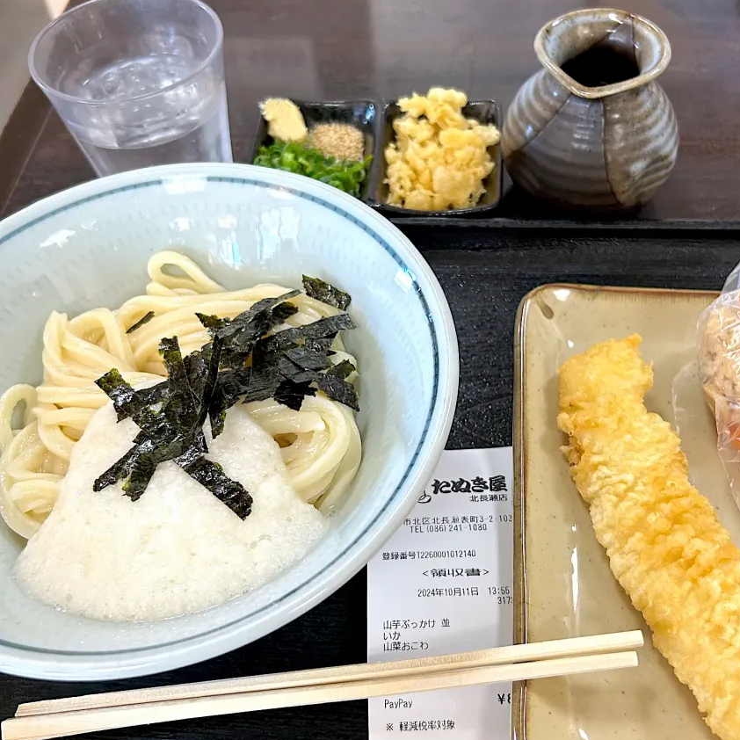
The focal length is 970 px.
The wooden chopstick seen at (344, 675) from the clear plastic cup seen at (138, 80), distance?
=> 28.1cm
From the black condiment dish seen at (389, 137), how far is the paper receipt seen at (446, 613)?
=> 23.2cm
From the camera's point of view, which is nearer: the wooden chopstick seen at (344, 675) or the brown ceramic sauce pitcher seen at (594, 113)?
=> the wooden chopstick
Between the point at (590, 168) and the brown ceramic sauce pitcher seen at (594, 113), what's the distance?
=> 2.2cm
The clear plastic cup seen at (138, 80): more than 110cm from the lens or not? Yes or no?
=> no
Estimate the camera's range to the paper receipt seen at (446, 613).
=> 32.5cm
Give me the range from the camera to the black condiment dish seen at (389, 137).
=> 45.3cm
